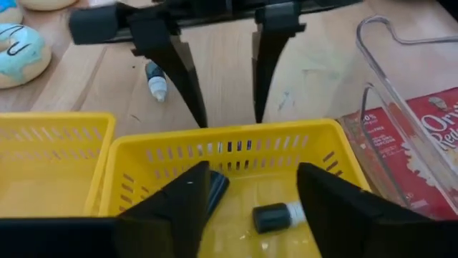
The gripper won't move. Which way, right or left in this image, does the small bottle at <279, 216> have to travel to get in line with it?
left
Vertically in the frame, which direction is the yellow basket at <256, 153> from the small bottle: down or up?
up
